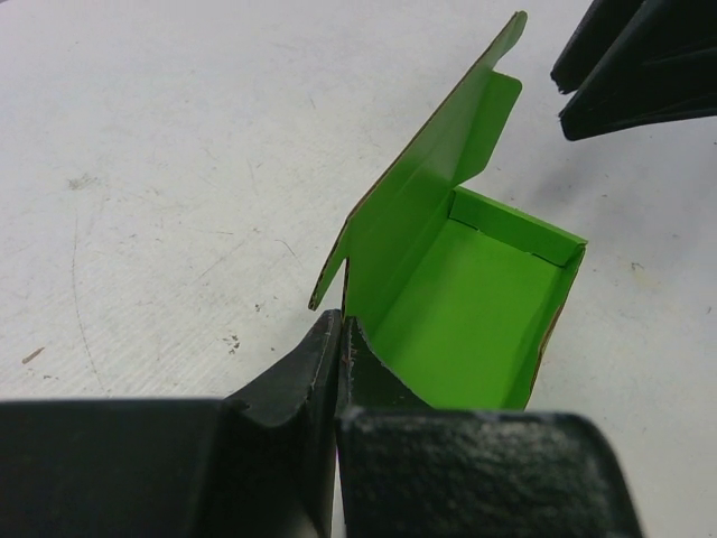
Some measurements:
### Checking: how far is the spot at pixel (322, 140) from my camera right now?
342 mm

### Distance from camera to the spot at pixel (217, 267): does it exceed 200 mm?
yes

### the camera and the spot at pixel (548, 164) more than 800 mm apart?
no

